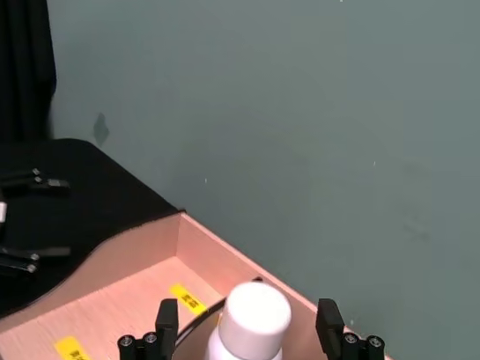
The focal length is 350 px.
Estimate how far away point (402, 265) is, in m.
0.372
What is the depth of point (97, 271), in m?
0.297
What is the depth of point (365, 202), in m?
0.384
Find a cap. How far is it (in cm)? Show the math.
Location: (256, 312)
Edge pixels: (241, 358), (267, 285)
Apparent size = √((267 - 241)² + (358 - 285)²) = 77 px
Actual size ≈ 4.0 cm
Distance = focal length × actual size / apparent size = 350 × 4.0 / 77 = 18.2 cm
